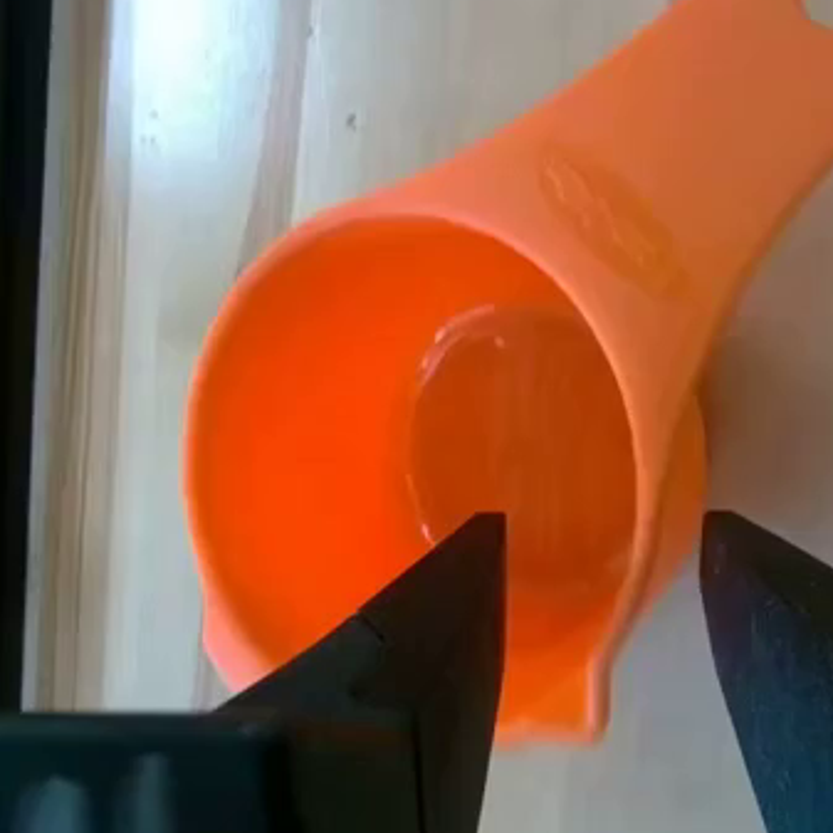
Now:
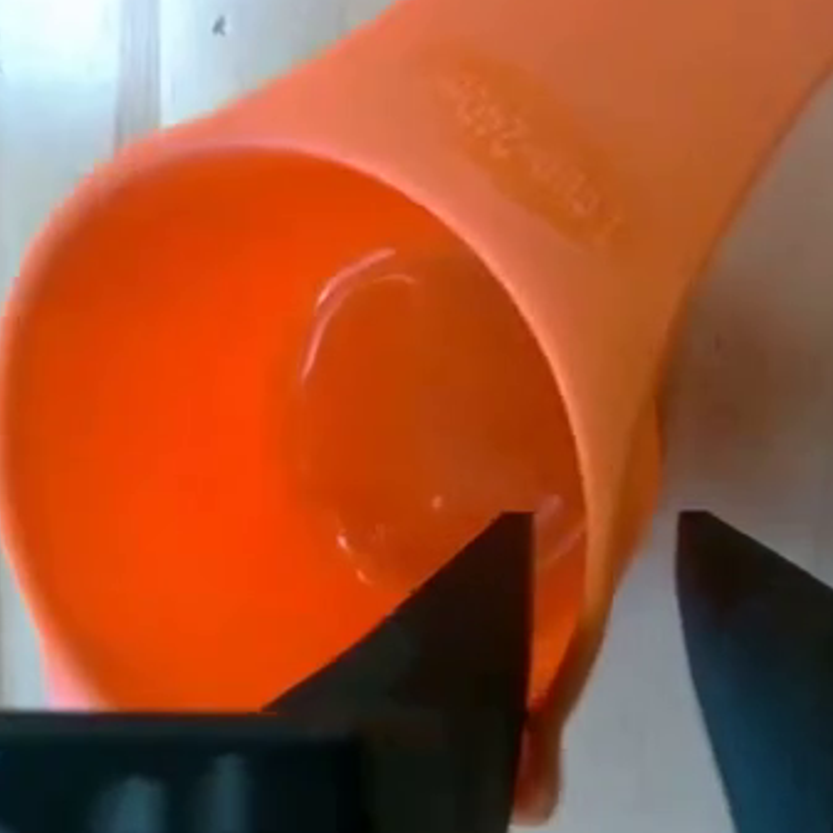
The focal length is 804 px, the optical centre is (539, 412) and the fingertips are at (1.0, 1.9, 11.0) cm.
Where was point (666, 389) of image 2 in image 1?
[713, 417]
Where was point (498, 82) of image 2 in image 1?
[590, 172]
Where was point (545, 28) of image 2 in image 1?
[636, 139]
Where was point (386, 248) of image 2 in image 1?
[490, 301]
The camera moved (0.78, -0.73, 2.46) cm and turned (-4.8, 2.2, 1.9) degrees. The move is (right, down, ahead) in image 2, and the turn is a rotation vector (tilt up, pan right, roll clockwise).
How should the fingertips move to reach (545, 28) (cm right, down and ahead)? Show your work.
In image 1: (636, 139)
Lens distortion: small
With the camera's turn undone = (636, 139) rotated by (4.8, -2.2, -1.9) degrees = (597, 60)
Parallax in x = 597 − 545 = 52 px
Pixels from centre = 597 − 539 = 58 px
Depth = (focal length × move right − pixels from centre × move ahead) ÷ parallax = (804 × 0.78 − 58 × 2.46) ÷ 52 = (627.12 − 142.68) ÷ 52 = 484.44 ÷ 52 = 9.3 cm
Right of the camera = (x − centre x) × depth ÷ focal length = (545 − 539) × 9.3 ÷ 804 = 0.1 cm
Down from the camera = (y − centre y) × depth ÷ focal length = (28 − 412) × 9.3 ÷ 804 = -4.4 cm
Offset = (right, down, depth) − fingertips = (0.1, -4.4, 9.3) − (1.0, 1.9, 11.0) = (-0.9, -6.3, -1.7) cm
Between the fingers? no
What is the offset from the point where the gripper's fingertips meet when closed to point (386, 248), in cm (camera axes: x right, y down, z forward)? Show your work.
In image 1: (490, 301)
Lens distortion: small
With the camera's turn undone = (490, 301) rotated by (4.8, -2.2, -1.9) degrees = (453, 233)
Parallax in x = 453 − 386 = 67 px
Pixels from centre = 453 − 539 = -86 px
Depth = (focal length × move right − pixels from centre × move ahead) ÷ parallax = (804 × 0.78 − (-86) × 2.46) ÷ 67 = (627.12 − (-211.56)) ÷ 67 = 838.68 ÷ 67 = 12.5 cm
Right of the camera = (x − centre x) × depth ÷ focal length = (386 − 539) × 12.5 ÷ 804 = -2.4 cm
Down from the camera = (y − centre y) × depth ÷ focal length = (248 − 412) × 12.5 ÷ 804 = -2.5 cm
Offset = (right, down, depth) − fingertips = (-2.4, -2.5, 12.5) − (1.0, 1.9, 11.0) = (-3.4, -4.4, 1.5) cm
Between the fingers? no
